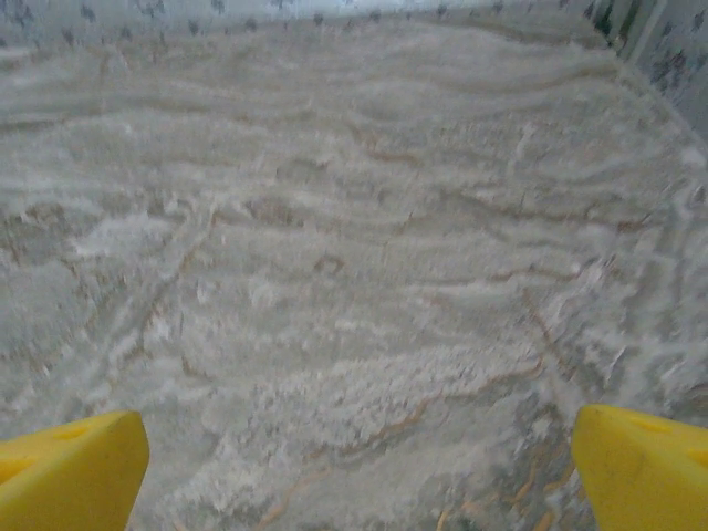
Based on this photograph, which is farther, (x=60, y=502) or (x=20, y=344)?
(x=20, y=344)

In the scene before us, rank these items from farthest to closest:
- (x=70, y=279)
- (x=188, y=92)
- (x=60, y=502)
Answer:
(x=188, y=92) > (x=70, y=279) > (x=60, y=502)

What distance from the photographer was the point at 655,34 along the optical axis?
38.5 centimetres

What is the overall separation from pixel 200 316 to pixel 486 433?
13.8cm

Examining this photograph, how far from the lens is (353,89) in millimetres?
320

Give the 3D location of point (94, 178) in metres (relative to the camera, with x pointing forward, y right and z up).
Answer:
(0.270, -0.165, 0.055)

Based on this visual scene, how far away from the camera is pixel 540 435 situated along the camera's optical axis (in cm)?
16.9

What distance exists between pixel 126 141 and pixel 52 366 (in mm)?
165

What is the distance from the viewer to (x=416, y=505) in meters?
0.157

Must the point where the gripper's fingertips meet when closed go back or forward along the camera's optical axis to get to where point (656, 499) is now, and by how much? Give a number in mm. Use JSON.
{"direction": "back", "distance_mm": 23}

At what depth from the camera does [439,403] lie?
179 mm

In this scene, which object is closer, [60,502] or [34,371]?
[60,502]

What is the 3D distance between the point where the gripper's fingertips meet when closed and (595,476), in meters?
0.049

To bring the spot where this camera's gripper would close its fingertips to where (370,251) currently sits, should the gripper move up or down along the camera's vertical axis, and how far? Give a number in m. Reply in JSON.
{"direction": "up", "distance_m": 0.043}

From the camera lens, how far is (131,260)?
0.230 m

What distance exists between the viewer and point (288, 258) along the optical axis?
8.95 inches

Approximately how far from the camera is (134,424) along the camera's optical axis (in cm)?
9.0

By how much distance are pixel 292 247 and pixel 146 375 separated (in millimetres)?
93

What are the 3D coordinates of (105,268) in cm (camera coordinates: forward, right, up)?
(22.7, -13.2, -0.1)

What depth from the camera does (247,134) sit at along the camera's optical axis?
0.292 meters

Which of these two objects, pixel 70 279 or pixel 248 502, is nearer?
pixel 248 502

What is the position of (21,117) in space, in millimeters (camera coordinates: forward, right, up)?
(313, -245, 109)

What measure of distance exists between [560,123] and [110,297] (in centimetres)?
29.3

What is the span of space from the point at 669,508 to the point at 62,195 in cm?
31.1

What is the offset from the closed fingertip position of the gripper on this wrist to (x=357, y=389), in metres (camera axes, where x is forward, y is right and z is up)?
(0.090, 0.000, -0.017)

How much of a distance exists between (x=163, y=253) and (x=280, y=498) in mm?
140

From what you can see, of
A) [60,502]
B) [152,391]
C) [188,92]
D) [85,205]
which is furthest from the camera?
[188,92]
